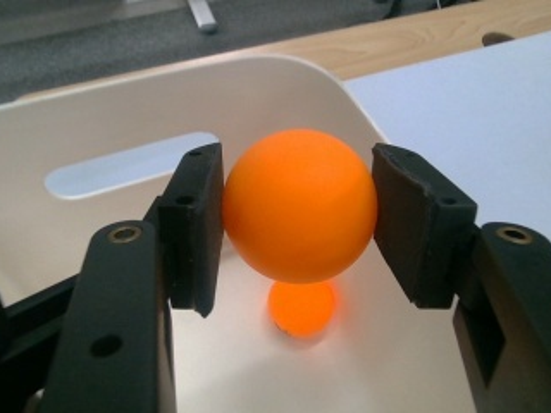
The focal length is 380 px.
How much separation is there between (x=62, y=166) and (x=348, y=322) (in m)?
0.177

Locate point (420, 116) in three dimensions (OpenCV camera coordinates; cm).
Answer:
(13.8, -8.6, 35.4)

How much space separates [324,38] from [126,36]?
49.48 inches

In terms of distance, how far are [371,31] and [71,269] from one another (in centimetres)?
41.7

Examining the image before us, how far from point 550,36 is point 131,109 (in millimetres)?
500

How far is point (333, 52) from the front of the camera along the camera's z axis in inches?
16.87

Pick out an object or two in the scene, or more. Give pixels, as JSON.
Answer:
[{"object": "smooth orange ball", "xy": [300, 205]}]

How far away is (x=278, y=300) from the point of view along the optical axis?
232 mm

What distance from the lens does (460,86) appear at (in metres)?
0.379

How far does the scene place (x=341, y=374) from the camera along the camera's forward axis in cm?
23.2

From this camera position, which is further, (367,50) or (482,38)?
(482,38)

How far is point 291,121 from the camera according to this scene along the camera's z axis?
0.581 feet

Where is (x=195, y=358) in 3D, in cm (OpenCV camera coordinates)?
(-5.0, 9.5, 23.2)

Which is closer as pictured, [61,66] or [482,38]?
[482,38]

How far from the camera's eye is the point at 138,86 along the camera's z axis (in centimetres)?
14.7

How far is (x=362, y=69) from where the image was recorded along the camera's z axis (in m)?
0.417

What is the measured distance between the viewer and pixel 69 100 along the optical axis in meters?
0.139

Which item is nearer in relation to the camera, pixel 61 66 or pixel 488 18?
pixel 488 18
